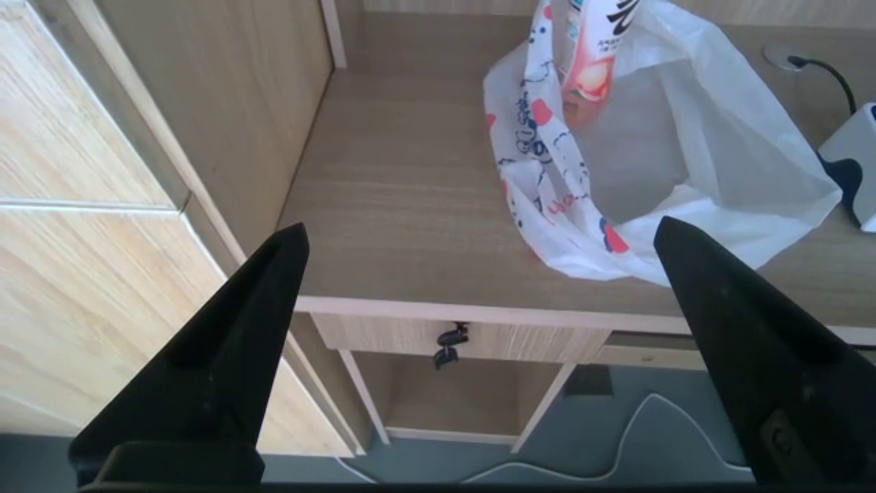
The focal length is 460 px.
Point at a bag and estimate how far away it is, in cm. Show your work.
Pixel: (691, 152)
Endpoints: (517, 226), (749, 65)
Span in pixels = √((749 − 517)² + (226 − 65)²) = 282 px
Real span ≈ 26.2 cm
Depth = focal length × real span ÷ span in pixels = 460 × 26.2 ÷ 282 = 42.7 cm
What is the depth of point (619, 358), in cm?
48.3
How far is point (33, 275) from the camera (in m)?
0.356
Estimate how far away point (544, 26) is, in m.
0.424
